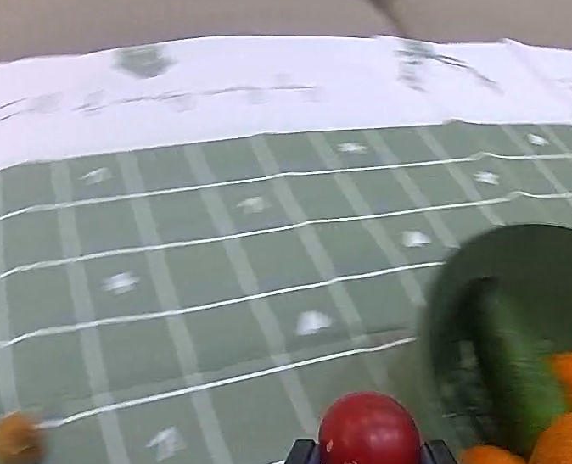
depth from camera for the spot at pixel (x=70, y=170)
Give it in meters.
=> ~0.405 m
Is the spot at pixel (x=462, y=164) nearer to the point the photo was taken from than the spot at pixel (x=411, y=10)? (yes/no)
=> yes
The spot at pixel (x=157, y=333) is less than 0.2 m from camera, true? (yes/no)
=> no
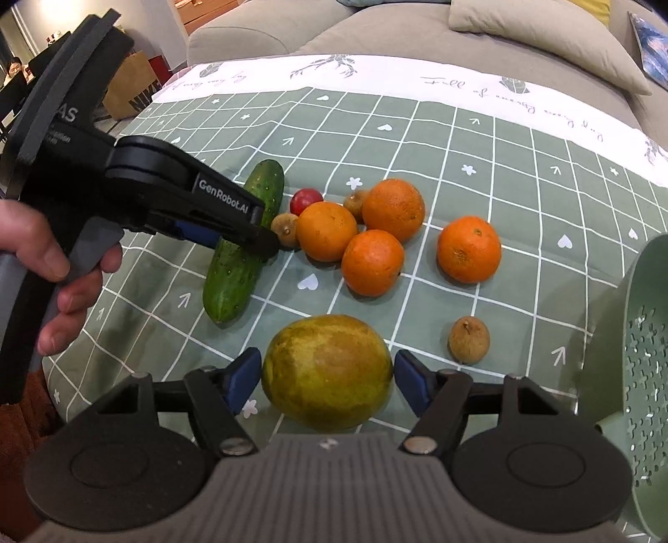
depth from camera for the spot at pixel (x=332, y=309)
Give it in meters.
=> ~0.212 m
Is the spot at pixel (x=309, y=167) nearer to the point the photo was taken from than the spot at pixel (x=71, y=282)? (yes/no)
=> no
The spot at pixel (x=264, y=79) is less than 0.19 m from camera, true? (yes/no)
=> no
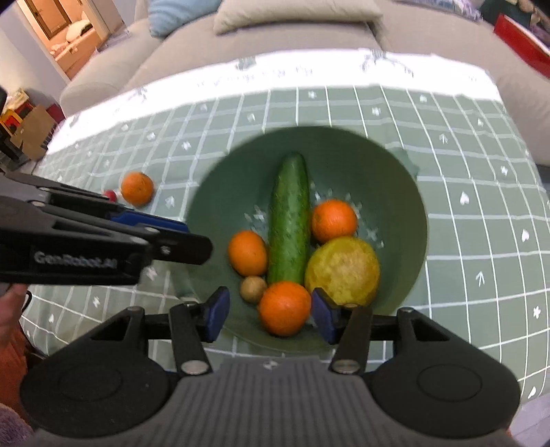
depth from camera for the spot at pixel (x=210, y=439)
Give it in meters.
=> ~0.033 m
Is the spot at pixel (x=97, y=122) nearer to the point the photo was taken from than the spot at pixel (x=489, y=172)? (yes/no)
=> no
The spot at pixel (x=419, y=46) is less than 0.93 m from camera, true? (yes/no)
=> yes
